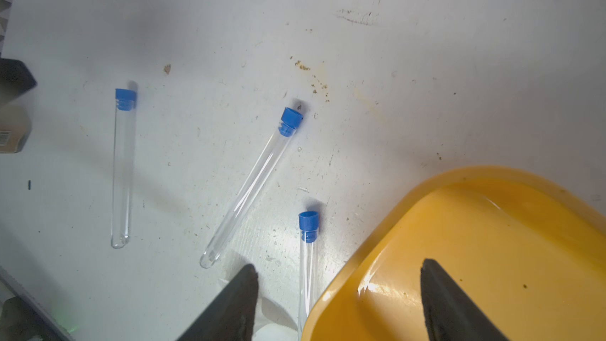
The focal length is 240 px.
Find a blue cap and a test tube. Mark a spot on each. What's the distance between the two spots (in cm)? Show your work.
Blue cap: at (308, 217), depth ≈ 18.4 cm
Test tube: at (291, 118), depth ≈ 19.3 cm
Gap in the image plane ≈ 7.4 cm
Depth gap = 19.3 - 18.4 = 0.9 cm
Total distance = √(gap in the image plane² + depth gap²) = √(7.4² + 0.9²) = 7.5 cm
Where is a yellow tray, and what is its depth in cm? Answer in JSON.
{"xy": [546, 266], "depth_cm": 14.9}
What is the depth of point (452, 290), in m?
0.073
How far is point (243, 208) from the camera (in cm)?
21.7
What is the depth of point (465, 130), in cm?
16.5
